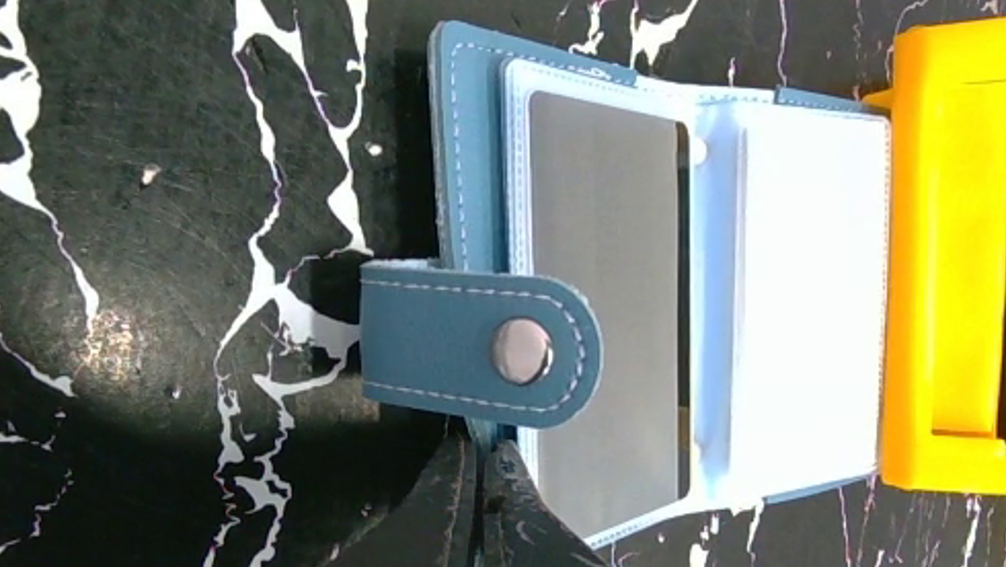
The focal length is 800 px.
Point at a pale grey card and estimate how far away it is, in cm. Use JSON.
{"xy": [604, 165], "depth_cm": 15.9}
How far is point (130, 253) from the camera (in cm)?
11.9
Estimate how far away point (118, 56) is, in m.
0.116
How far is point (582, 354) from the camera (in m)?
0.120
